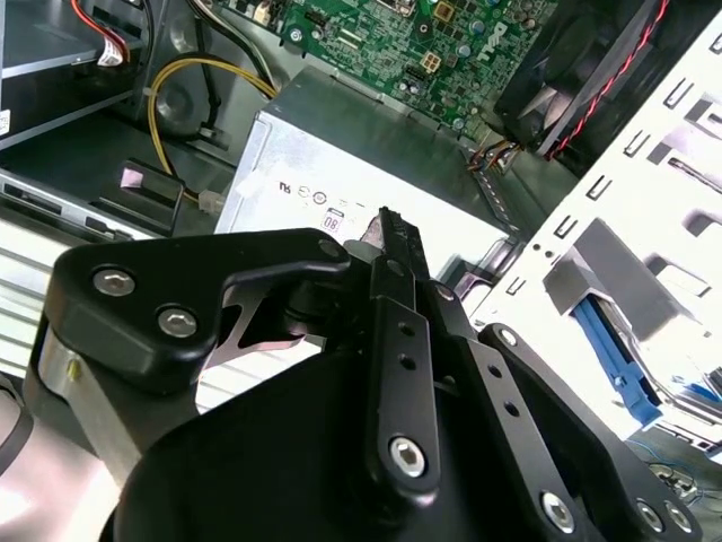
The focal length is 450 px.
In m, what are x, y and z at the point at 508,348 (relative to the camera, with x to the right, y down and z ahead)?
(0.037, 0.020, 0.110)

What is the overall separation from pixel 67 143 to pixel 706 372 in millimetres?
618

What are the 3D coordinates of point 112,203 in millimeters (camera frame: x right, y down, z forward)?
(-124, -32, 222)

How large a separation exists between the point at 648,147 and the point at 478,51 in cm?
16.2

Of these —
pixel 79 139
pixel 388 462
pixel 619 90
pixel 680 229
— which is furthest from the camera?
pixel 680 229

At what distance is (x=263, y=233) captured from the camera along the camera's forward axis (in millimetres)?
108

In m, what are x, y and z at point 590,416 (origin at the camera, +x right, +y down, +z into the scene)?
(0.049, 0.031, 0.094)

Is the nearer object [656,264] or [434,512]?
[434,512]

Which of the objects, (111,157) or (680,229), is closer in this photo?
(111,157)

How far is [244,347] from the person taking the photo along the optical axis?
10.2 centimetres

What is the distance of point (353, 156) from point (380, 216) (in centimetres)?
6.2

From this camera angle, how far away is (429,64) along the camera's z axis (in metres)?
0.303

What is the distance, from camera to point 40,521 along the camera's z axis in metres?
0.385

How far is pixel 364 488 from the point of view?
0.060 m

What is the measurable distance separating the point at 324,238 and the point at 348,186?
0.100 meters

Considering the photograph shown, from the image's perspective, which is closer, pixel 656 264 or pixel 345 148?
pixel 345 148

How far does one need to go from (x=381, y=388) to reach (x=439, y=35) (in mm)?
293

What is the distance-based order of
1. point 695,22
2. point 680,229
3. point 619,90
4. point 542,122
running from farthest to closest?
point 680,229 > point 542,122 > point 619,90 > point 695,22

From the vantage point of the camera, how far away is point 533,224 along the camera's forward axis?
0.239 meters

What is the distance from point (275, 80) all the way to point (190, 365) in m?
0.299

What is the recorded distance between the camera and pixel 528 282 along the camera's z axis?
0.726 ft

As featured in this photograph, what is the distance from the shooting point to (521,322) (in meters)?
0.448

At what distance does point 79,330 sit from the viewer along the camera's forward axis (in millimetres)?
70
